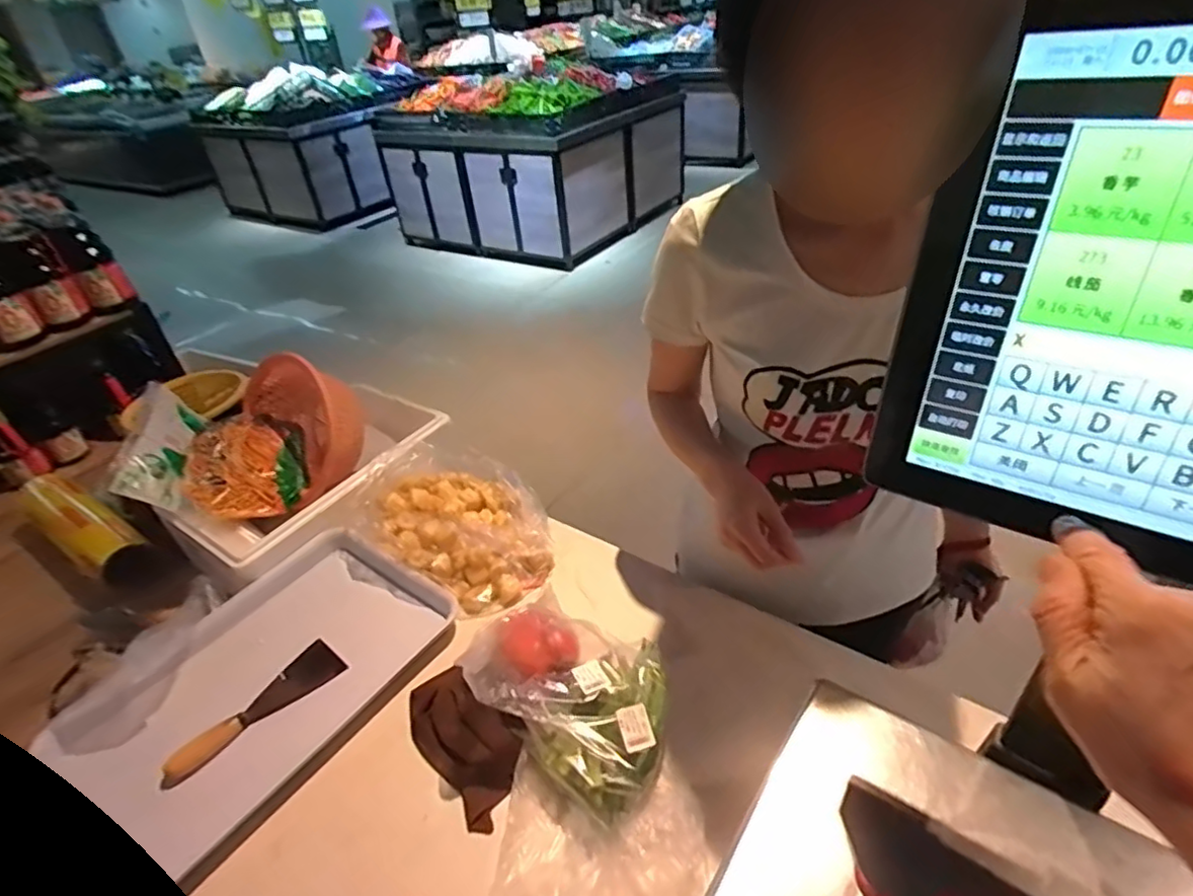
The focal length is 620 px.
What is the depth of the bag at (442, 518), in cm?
92.5
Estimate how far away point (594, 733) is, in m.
0.61
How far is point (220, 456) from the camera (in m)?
0.94
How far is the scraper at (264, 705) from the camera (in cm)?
74.2
